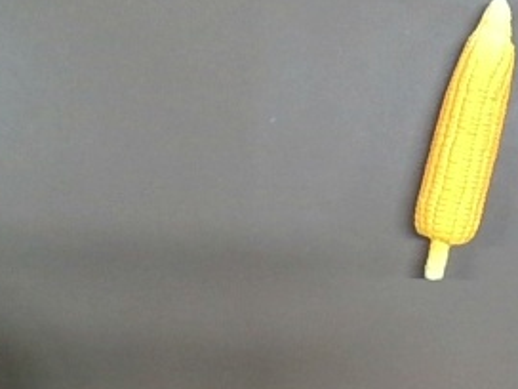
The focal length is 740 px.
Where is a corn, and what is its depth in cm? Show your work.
Location: (463, 155)
Edges: (435, 131), (498, 146)
Apparent size = sqrt((498 - 435)**2 + (146 - 131)**2) = 65 px
True size ~ 4.7 cm
Depth = focal length * true size / apparent size = 740 * 4.7 / 65 = 53.5 cm
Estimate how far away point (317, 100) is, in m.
0.560
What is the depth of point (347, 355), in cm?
58.5
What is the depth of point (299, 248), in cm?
57.5
